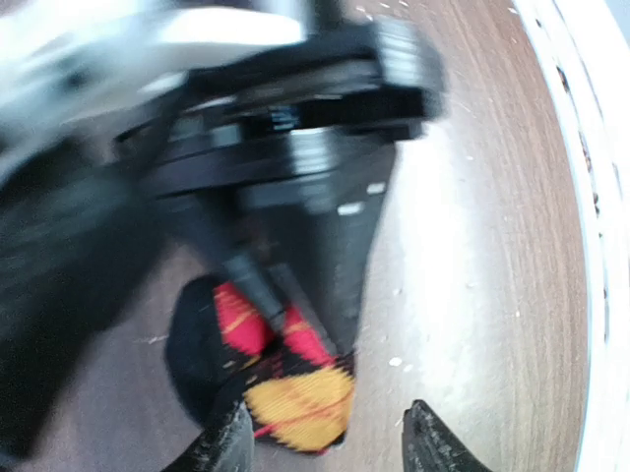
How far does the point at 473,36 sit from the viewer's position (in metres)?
0.165

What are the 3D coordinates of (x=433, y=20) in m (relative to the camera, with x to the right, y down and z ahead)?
(0.068, -0.140, 0.165)

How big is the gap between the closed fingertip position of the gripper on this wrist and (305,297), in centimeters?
3.9

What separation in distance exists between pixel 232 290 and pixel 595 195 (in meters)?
0.215

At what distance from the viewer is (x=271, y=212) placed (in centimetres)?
7.5

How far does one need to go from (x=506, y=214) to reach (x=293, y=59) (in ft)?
0.460

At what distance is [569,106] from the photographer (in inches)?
6.43

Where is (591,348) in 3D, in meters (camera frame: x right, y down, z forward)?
(0.163, 0.062, 0.150)

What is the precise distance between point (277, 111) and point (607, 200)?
0.212 m

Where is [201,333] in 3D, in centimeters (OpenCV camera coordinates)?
(-5.0, 3.6, 12.7)

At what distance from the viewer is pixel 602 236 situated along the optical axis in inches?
6.15

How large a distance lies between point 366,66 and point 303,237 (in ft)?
0.132

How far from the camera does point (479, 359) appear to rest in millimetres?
147

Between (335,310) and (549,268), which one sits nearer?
(335,310)

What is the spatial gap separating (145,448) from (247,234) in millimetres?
138

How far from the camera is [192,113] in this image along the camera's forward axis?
7.3cm

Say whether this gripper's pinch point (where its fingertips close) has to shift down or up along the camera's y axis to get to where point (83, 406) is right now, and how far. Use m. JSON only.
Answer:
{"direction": "down", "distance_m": 0.036}

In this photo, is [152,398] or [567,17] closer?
[152,398]

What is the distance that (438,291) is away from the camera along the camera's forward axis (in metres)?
0.150

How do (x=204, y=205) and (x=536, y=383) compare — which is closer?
(x=204, y=205)

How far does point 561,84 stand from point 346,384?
0.226 metres

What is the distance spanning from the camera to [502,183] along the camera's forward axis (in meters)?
0.156

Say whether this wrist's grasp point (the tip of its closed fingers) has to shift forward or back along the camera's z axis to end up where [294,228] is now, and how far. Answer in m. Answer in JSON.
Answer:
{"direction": "back", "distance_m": 0.017}

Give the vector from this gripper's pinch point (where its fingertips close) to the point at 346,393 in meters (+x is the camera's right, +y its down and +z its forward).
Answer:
(0.007, 0.002, 0.022)

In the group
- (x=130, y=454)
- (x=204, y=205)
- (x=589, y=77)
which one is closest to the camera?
(x=204, y=205)

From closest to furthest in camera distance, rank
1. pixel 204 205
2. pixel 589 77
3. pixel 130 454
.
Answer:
pixel 204 205, pixel 130 454, pixel 589 77

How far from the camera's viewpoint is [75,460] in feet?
0.430
